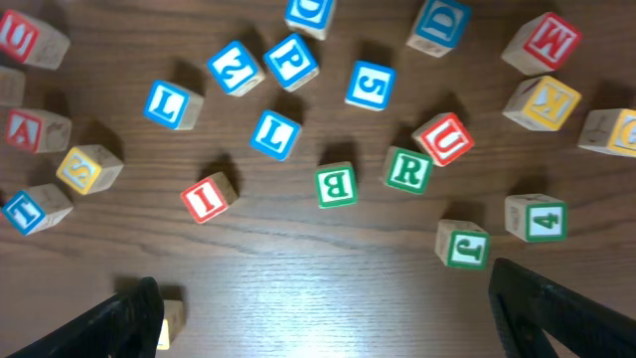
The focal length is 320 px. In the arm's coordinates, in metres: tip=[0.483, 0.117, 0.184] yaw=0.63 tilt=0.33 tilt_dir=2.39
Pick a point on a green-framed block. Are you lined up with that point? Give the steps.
Green-framed block: at (336, 188)
Where the gripper would land: (328, 201)
Offset right in the picture ≈ 0.006 m
Offset up in the picture ≈ 0.010 m
Picture right, in the arm's axes = (cos(yaw), sin(yaw)) = (cos(0.63), sin(0.63)) = (0.808, 0.589)
Picture up, in the arm's axes = (-sin(yaw), cos(yaw)) = (-0.589, 0.808)
Move = offset right × picture right + offset up × picture up = 0.006 × (0.808, 0.589) + 0.010 × (-0.589, 0.808) = (-0.001, 0.012) m
Goal = tip + move = (0.483, 0.117) + (-0.001, 0.012) = (0.482, 0.129) m
Distance to move = √((-0.001)² + 0.012²) = 0.012 m
Lined up (within 0.02 m)? 0.012 < 0.02, so yes
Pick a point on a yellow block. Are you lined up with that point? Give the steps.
Yellow block: at (553, 100)
Where the gripper would land: (328, 201)
Offset right in the picture ≈ 0.160 m
Offset up in the picture ≈ 0.077 m
Picture right, in the arm's axes = (cos(yaw), sin(yaw)) = (cos(0.63), sin(0.63)) = (0.808, 0.589)
Picture up, in the arm's axes = (-sin(yaw), cos(yaw)) = (-0.589, 0.808)
Move = offset right × picture right + offset up × picture up = 0.160 × (0.808, 0.589) + 0.077 × (-0.589, 0.808) = (0.084, 0.156) m
Goal = tip + move = (0.483, 0.117) + (0.084, 0.156) = (0.567, 0.273) m
Distance to move = √(0.084² + 0.156²) = 0.177 m
Lined up (within 0.02 m)? 0.177 ≥ 0.02, so no
